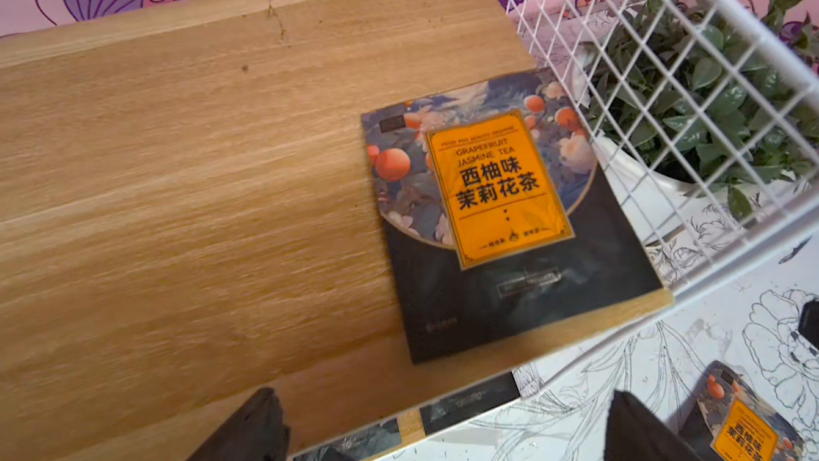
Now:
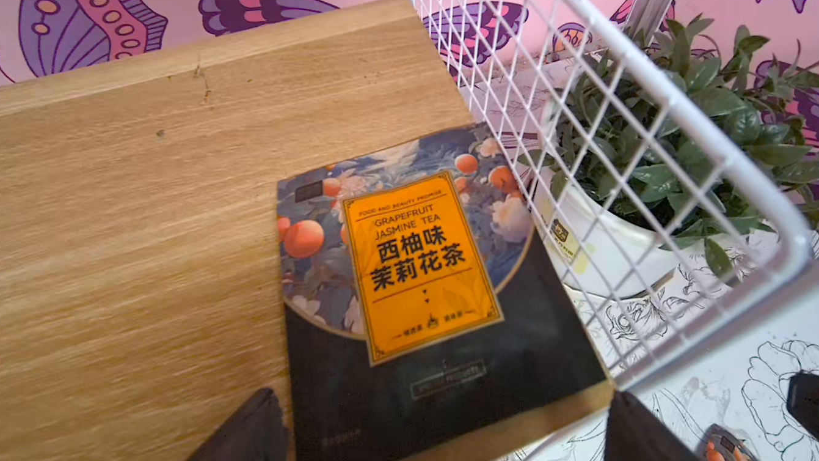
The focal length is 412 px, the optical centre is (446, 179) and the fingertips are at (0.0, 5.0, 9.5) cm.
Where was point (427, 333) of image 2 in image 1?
[509, 245]
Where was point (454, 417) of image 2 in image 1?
[535, 312]
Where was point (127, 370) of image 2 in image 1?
[251, 268]
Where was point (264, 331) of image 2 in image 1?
[365, 240]
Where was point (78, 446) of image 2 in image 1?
[221, 325]
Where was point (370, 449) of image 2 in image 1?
[466, 334]
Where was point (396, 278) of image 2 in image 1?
[479, 199]
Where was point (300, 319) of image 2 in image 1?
[397, 231]
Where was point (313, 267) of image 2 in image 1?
[403, 188]
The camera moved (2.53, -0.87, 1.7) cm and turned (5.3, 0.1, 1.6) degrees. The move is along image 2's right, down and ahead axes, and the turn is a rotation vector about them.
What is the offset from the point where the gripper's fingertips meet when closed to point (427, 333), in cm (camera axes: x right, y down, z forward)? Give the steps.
Same point in image 1: (509, 245)
Lens distortion: small
Without the rotation = (509, 245) rotated by (-5.3, -0.1, -1.6) degrees = (512, 283)
Shift in x = 512 - 427 = 85 px
Pixels from centre = 512 - 446 = 66 px
Depth = (focal length · move right - pixels from centre · move ahead) / shift = (412 · 2.53 - 66 · 1.7) / 85 = (1042.36 - 112.2) / 85 = 930.16 / 85 = 10.9 cm
Right of the camera ≈ -0.5 cm
Down from the camera ≈ 3.8 cm
From the fingertips = (right, down, depth) - fingertips = (-0.5, 3.8, 10.9) - (0.0, 5.0, 9.5) = (-0.5, -1.2, 1.4) cm
Would closing now pinch that exact spot? no
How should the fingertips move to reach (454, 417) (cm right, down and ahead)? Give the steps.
Same point in image 1: (535, 312)
Lens distortion: small
Without the rotation = (535, 312) rotated by (-5.3, -0.1, -1.6) degrees = (542, 353)
Shift in x = 542 - 454 = 88 px
Pixels from centre = 542 - 446 = 96 px
Depth = (focal length · move right - pixels from centre · move ahead) / shift = (412 · 2.53 - 96 · 1.7) / 88 = (1042.36 - 163.2) / 88 = 879.16 / 88 = 10.0 cm
Right of the camera ≈ 0.2 cm
Down from the camera ≈ 5.4 cm
From the fingertips = (right, down, depth) - fingertips = (0.2, 5.4, 10.0) - (0.0, 5.0, 9.5) = (0.2, 0.4, 0.5) cm
Would closing now pinch that exact spot? yes
